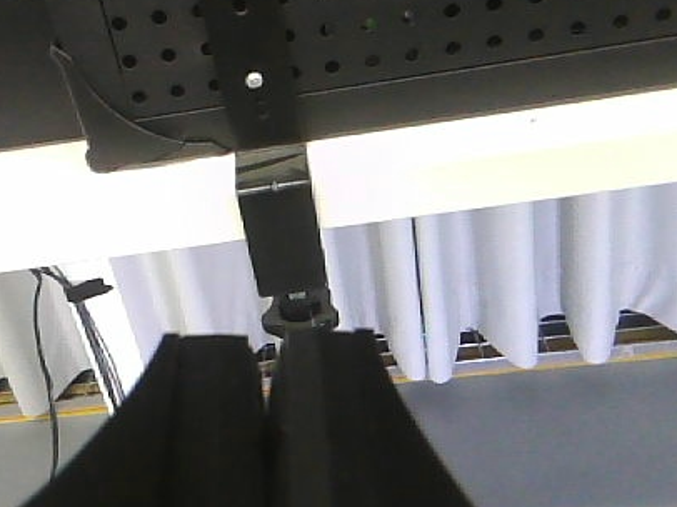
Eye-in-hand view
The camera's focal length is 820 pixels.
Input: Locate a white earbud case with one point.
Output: not found
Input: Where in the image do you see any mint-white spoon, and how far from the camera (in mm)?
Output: no mint-white spoon in view
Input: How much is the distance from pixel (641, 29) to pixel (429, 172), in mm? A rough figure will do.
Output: 99 millimetres
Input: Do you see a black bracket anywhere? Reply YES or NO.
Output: YES
